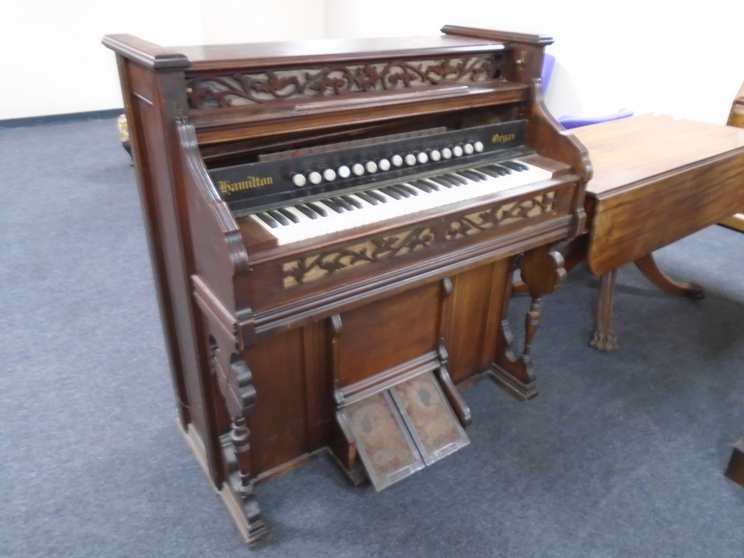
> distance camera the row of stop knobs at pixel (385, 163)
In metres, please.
2.333
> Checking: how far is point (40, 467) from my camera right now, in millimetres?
2684
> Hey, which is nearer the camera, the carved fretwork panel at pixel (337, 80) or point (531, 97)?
carved fretwork panel at pixel (337, 80)
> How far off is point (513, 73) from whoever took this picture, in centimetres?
258.9
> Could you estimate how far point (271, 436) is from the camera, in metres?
2.621
